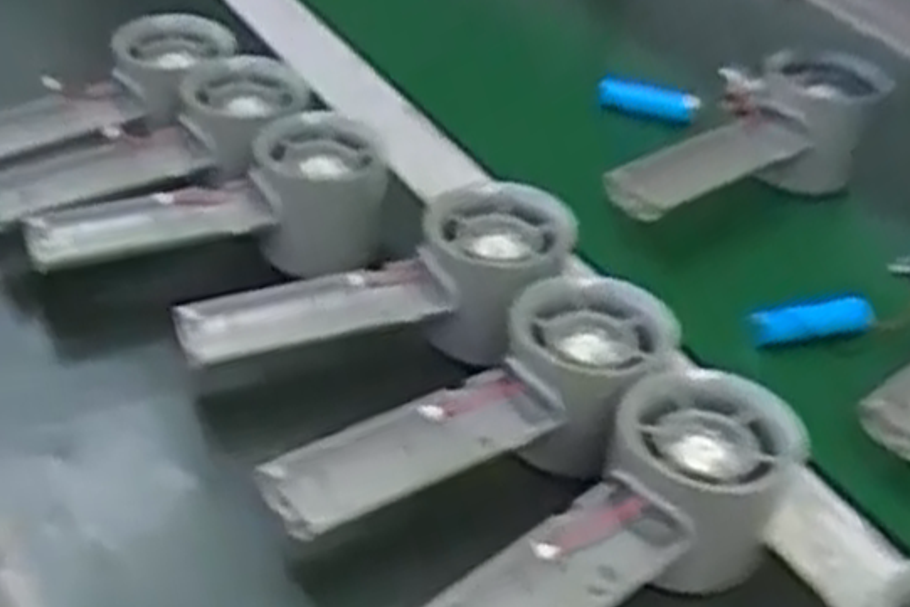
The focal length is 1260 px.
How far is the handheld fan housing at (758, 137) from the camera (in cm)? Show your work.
Endpoints: (604, 174), (861, 133)
True size ≈ 12.9 cm
Apparent size = √((861 - 604)² + (174 - 133)²) = 260 px
Depth = focal length · true size / apparent size = 1260 · 12.9 / 260 = 62.5 cm
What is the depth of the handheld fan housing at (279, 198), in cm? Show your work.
Endpoints: (22, 225), (378, 225)
True size ≈ 16.0 cm
Apparent size = 378 - 22 = 356 px
Depth = focal length · true size / apparent size = 1260 · 16.0 / 356 = 56.6 cm
